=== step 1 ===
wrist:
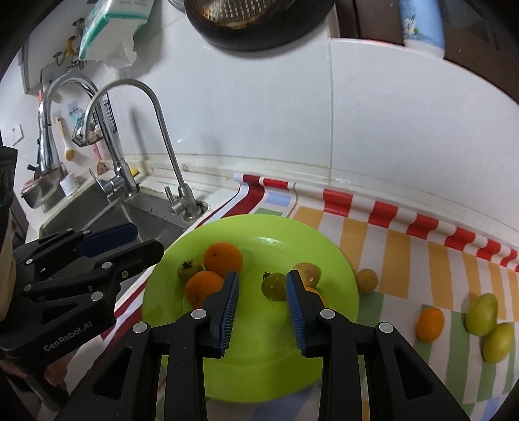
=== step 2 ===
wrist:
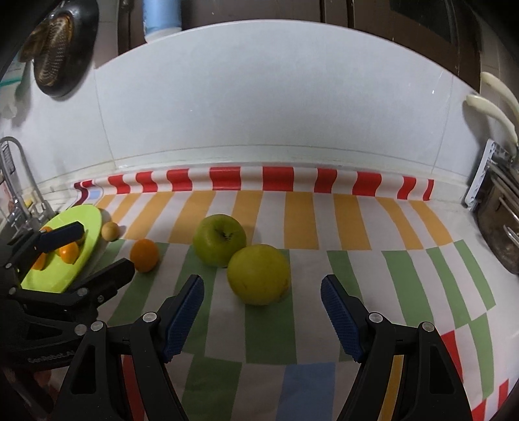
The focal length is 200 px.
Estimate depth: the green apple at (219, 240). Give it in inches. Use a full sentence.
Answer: The distance from the camera to the green apple at (219, 240) is 6.5 inches.
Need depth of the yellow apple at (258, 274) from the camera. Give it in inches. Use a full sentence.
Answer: The yellow apple at (258, 274) is at a depth of 5.5 inches.
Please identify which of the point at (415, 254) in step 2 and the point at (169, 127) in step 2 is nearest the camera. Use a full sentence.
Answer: Weighing the point at (415, 254) in step 2 against the point at (169, 127) in step 2 for camera distance, the nearer is the point at (415, 254) in step 2.
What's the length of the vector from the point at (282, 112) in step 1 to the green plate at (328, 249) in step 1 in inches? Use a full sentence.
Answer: The direct distance between the point at (282, 112) in step 1 and the green plate at (328, 249) in step 1 works out to 7.7 inches.
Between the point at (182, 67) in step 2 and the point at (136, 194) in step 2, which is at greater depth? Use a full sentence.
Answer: Of the two, the point at (182, 67) in step 2 and the point at (136, 194) in step 2, the farther is the point at (136, 194) in step 2.
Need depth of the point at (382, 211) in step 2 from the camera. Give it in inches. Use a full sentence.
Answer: The point at (382, 211) in step 2 lies at roughly 9.9 inches from the camera.
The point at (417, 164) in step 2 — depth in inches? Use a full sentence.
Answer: Relative to the camera, the point at (417, 164) in step 2 sits at a depth of 10.2 inches.
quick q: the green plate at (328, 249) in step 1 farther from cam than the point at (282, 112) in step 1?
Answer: No
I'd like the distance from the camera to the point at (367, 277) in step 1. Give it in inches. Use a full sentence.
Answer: The camera sees the point at (367, 277) in step 1 at a depth of 7.1 inches.
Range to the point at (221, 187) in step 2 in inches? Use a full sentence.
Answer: The camera is separated from the point at (221, 187) in step 2 by 11.6 inches.
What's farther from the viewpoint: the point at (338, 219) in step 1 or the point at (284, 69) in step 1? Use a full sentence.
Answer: Checking the point at (338, 219) in step 1 against the point at (284, 69) in step 1, the farther from the camera turns out to be the point at (338, 219) in step 1.
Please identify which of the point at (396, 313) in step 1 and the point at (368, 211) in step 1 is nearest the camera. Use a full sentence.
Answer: Comparing the point at (396, 313) in step 1 and the point at (368, 211) in step 1, the smaller distance from the camera belongs to the point at (396, 313) in step 1.
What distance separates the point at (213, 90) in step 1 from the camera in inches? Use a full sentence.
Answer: Looking through the camera, the point at (213, 90) in step 1 is about 10.8 inches away.
